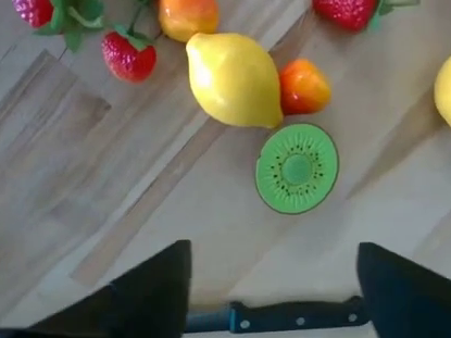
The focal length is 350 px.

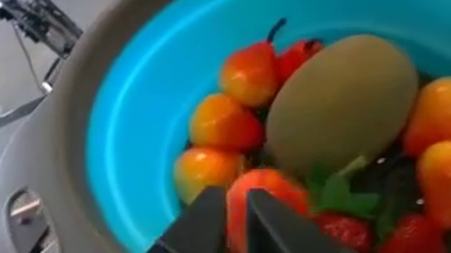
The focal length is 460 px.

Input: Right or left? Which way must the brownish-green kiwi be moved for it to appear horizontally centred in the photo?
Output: left
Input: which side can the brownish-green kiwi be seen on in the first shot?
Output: right
